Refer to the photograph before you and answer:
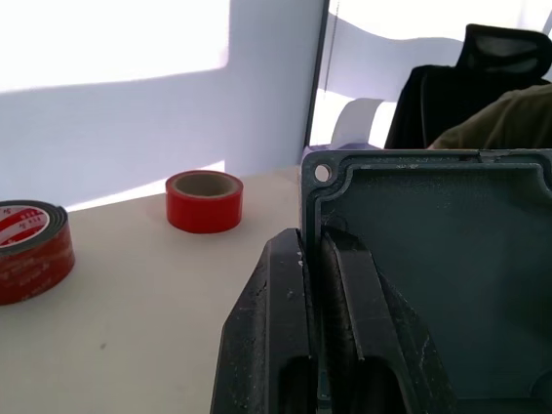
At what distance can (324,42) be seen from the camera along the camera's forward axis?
92.7cm

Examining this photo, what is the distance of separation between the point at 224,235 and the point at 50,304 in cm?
19.1

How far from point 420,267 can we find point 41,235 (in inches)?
13.55

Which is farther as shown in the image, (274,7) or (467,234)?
(274,7)

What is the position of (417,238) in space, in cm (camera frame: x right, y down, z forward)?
(3.9, 0.9, 10.5)

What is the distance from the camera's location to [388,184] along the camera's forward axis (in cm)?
10.3

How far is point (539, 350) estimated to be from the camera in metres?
0.107

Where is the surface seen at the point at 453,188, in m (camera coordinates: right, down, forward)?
(0.048, -0.005, 0.104)

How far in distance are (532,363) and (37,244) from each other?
14.04 inches

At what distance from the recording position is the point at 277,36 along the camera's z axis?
2.750ft

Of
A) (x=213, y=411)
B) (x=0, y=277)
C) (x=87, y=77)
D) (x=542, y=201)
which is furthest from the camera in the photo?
(x=87, y=77)

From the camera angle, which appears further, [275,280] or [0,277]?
[0,277]

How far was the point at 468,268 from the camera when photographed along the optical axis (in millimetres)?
106

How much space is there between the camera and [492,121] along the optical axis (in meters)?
0.769

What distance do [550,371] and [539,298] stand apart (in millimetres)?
21

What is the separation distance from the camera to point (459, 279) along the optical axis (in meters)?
0.106

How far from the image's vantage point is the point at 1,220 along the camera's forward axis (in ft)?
1.173

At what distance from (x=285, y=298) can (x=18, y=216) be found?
1.292 feet

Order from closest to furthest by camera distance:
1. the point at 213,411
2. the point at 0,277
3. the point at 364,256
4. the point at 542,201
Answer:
the point at 213,411
the point at 364,256
the point at 542,201
the point at 0,277

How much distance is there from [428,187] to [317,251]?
0.125ft

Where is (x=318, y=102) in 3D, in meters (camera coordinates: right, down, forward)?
(0.111, -0.273, 1.002)

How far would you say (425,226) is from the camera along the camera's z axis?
0.104 meters

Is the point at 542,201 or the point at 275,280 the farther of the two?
the point at 542,201
